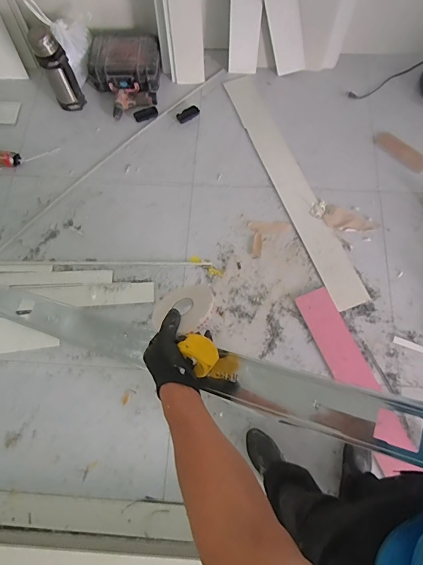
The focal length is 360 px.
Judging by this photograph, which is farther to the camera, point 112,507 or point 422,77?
point 422,77

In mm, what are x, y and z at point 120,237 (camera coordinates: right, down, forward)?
(-345, -170, 1374)

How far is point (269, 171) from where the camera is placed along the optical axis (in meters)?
1.47

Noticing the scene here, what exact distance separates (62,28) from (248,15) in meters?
0.69

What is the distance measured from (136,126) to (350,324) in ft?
3.71

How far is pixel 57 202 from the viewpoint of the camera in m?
1.39

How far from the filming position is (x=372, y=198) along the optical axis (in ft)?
4.69

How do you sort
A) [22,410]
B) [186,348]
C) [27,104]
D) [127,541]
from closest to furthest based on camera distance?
[186,348] < [127,541] < [22,410] < [27,104]

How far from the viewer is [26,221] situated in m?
1.36

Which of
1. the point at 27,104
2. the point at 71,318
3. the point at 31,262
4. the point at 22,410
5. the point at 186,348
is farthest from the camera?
the point at 27,104

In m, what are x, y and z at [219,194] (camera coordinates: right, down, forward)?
(0.031, -0.354, 1.467)

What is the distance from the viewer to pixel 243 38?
4.677 feet

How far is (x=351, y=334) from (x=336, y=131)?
0.84 meters

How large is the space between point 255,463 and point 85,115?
4.740ft

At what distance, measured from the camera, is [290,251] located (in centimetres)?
139.2

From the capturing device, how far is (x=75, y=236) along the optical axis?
1.36 metres

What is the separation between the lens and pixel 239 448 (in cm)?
119.3

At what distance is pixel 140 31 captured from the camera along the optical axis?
57.71 inches

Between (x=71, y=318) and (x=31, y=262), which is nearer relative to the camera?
(x=71, y=318)

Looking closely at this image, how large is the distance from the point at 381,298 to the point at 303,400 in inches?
37.92

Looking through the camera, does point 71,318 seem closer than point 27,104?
Yes

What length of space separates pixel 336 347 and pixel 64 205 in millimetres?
1134

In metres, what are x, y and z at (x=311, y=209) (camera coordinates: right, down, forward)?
(0.390, -0.283, 1.411)
